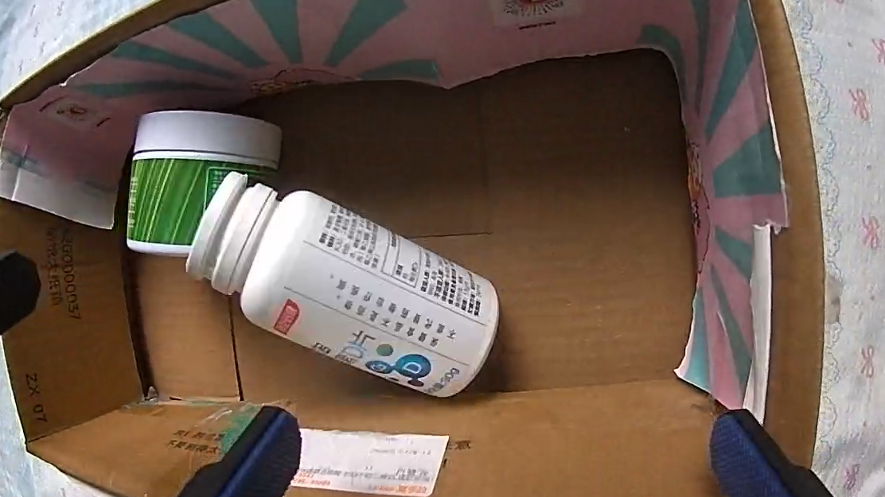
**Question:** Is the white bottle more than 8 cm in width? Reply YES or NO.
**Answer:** NO

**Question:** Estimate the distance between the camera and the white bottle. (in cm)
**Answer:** Roughly 15.3 cm

